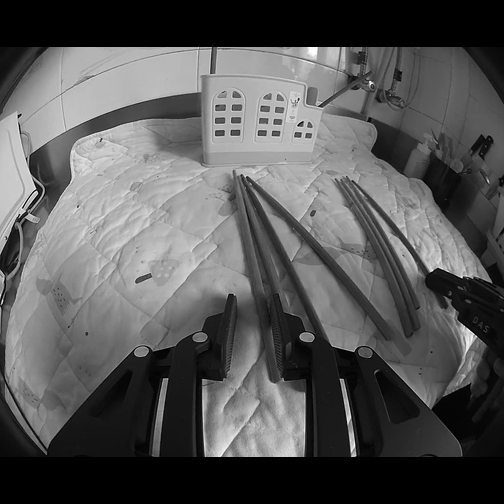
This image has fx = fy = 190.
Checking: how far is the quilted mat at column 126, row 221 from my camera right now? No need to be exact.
175 millimetres

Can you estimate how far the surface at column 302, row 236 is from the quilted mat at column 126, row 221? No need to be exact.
183 millimetres

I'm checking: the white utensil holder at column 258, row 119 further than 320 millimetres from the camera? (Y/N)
N

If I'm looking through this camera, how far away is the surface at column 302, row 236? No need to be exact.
177 millimetres

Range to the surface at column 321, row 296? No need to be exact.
137 millimetres

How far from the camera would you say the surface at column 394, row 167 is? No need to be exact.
435 millimetres

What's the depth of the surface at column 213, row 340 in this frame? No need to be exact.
76 millimetres

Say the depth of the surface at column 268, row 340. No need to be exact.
112 millimetres

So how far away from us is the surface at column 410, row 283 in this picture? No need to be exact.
140 millimetres

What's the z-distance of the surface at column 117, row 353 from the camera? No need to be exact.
92 millimetres

